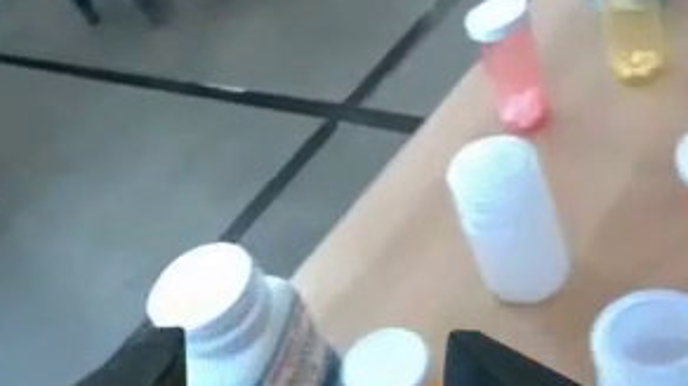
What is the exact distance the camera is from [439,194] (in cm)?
37.3

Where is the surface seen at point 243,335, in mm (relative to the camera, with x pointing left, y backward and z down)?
(33, -245, 47)

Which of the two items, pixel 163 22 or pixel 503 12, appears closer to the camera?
pixel 503 12

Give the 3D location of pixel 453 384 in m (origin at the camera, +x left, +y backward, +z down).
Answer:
(-0.014, -0.103, 0.026)

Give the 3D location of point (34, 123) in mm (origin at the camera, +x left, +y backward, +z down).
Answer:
(1356, -3229, -305)

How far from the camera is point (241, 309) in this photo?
0.243 metres

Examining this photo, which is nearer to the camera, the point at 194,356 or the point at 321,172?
the point at 194,356

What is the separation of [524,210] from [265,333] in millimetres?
101

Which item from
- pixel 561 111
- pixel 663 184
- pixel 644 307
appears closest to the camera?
pixel 644 307

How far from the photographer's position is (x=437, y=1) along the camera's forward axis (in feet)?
8.716

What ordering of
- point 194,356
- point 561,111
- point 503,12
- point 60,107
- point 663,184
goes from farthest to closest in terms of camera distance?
point 60,107, point 561,111, point 503,12, point 663,184, point 194,356

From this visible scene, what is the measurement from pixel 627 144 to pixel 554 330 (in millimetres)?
104

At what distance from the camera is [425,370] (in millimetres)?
224

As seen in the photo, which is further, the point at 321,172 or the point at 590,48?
the point at 321,172

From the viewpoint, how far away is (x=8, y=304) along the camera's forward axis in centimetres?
229.4

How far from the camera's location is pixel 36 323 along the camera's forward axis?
2.167 meters

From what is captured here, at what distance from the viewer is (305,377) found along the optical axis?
269 mm

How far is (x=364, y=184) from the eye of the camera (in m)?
2.047

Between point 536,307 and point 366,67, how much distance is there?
226.1 cm

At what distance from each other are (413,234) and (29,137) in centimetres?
311.9

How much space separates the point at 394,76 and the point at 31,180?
1.471 meters

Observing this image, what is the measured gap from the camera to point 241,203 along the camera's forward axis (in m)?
2.209

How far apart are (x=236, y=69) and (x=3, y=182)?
41.13 inches
